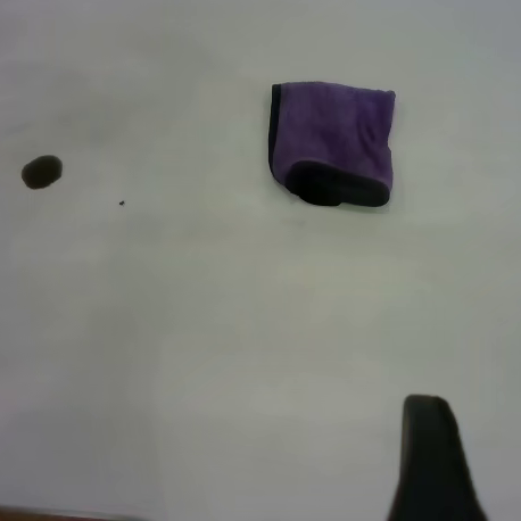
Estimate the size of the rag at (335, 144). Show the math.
Actual span: about 10.0 cm
Edge pixels: (268, 142), (388, 146)
Span in the image = sqrt((388 - 268)^2 + (146 - 142)^2) = 120 px
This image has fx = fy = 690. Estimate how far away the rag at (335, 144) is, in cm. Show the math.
Distance = focal length * actual span / span in the image = 690 * 10.0 / 120 = 57.5 cm
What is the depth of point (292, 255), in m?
0.545
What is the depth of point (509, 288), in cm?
52.4
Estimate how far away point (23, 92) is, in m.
0.646
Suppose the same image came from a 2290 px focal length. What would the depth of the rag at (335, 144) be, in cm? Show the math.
Distance = focal length * actual span / span in the image = 2290 * 10.0 / 120 = 190.8 cm
